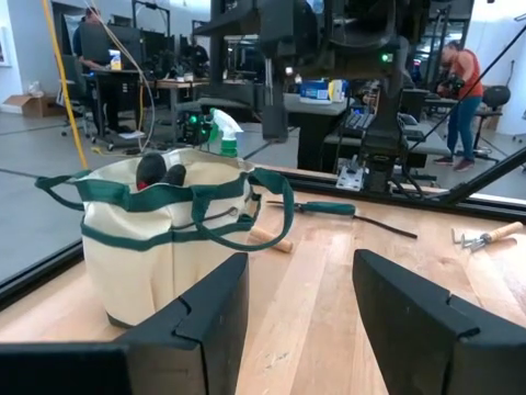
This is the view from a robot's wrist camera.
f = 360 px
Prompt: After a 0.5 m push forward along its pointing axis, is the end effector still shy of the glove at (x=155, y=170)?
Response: No

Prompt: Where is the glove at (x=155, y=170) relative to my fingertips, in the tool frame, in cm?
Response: 12.9 left, 4.3 down, 26.9 forward

